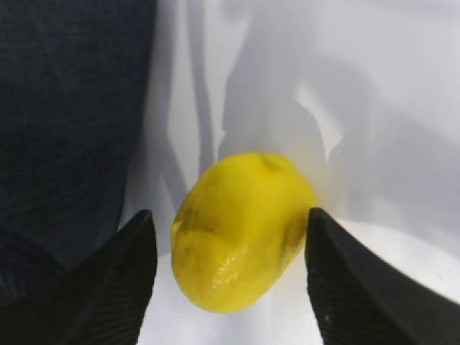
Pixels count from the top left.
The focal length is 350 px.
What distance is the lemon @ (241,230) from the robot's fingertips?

The lemon @ (241,230) sits 0.5 centimetres from the gripper's fingertips.

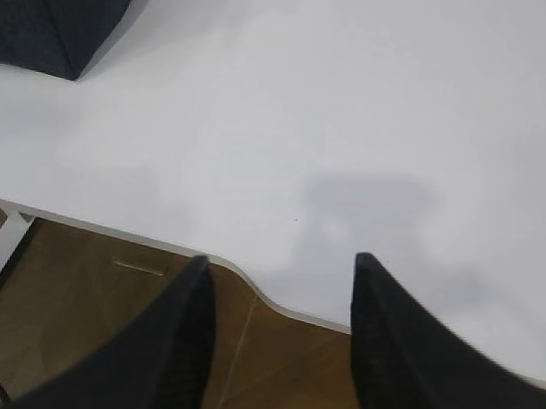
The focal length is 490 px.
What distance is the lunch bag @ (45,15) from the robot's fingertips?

The lunch bag @ (45,15) sits 36.6 centimetres from the gripper's fingertips.

